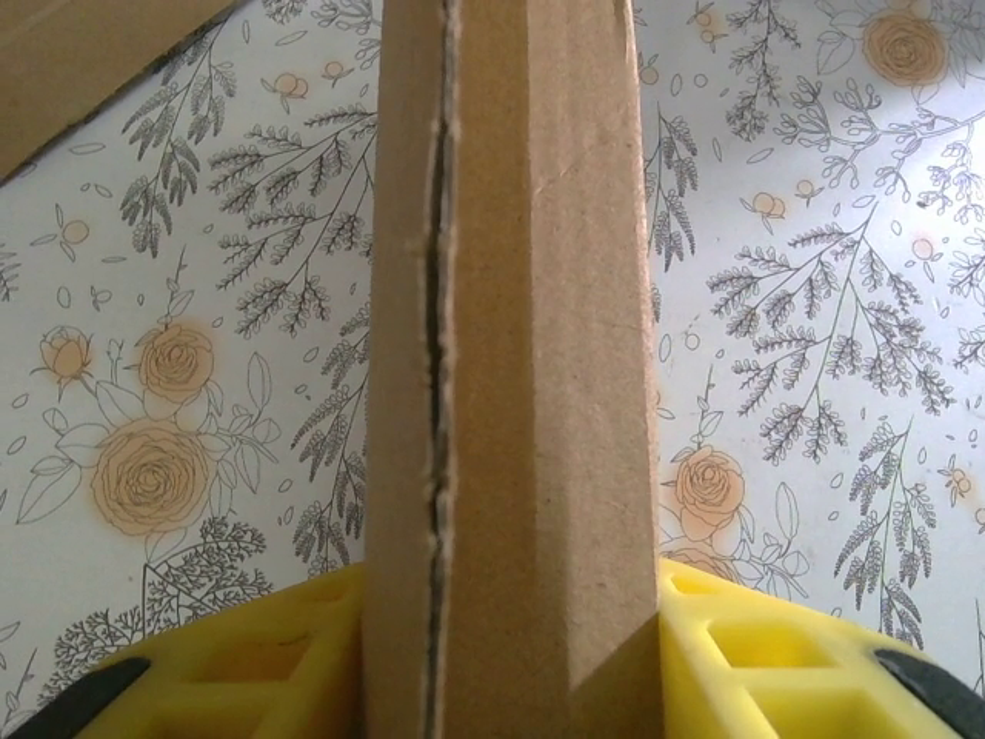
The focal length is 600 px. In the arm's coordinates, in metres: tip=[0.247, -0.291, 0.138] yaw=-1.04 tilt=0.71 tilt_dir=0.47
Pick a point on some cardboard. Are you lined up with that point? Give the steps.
Cardboard: pixel (511, 524)
Where the gripper would land if lowered vertically: (509, 589)
Error right in the image ≈ -0.001 m
Error up in the image ≈ 0.010 m
Image right, in the arm's axes = (cos(yaw), sin(yaw)) = (cos(-1.04), sin(-1.04)) = (0.506, -0.862)
Image up, in the arm's axes = (-sin(yaw), cos(yaw)) = (0.862, 0.506)
Move = error right × image right + error up × image up = -0.001 × (0.506, -0.862) + 0.010 × (0.862, 0.506) = (0.008, 0.006) m
Goal = tip + move = (0.247, -0.291) + (0.008, 0.006) = (0.255, -0.285) m
Length of the move = √(0.008² + 0.006²) = 0.010 m
Lined up (within 0.02 m)? 0.010 < 0.02, so yes
